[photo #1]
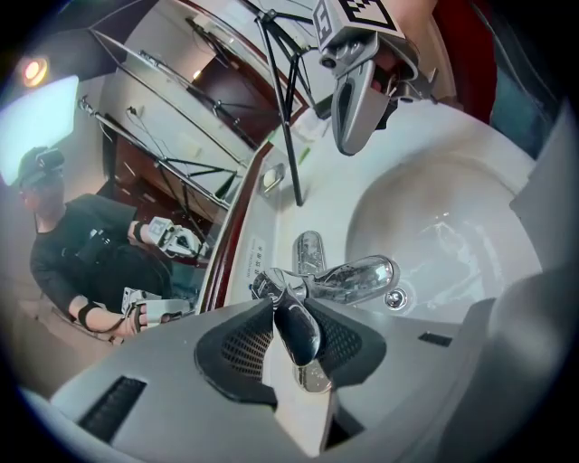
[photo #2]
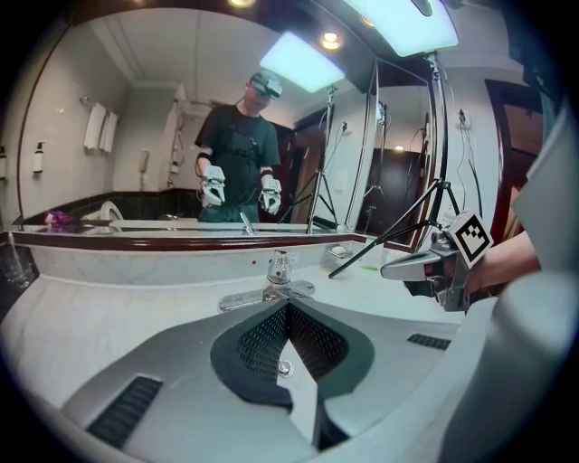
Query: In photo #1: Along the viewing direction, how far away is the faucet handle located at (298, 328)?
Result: 0.091 meters
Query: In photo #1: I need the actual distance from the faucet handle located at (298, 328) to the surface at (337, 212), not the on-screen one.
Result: 0.224 meters
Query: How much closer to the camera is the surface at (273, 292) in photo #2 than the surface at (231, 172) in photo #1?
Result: 0.423 meters
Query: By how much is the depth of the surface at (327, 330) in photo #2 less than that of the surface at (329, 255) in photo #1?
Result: 0.165 meters
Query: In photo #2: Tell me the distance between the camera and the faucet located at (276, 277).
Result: 0.289 meters
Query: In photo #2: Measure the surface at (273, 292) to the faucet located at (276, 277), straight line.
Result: 0.034 meters
